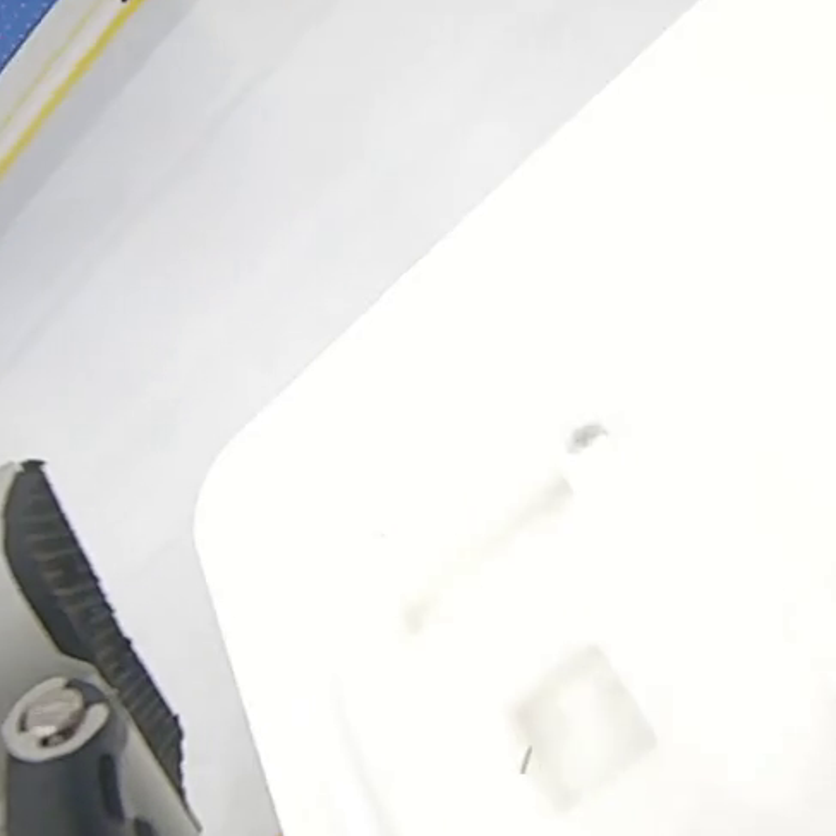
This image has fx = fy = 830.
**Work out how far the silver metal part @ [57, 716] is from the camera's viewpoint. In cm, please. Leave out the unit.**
8.5

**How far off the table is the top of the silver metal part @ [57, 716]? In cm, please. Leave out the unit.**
25.7

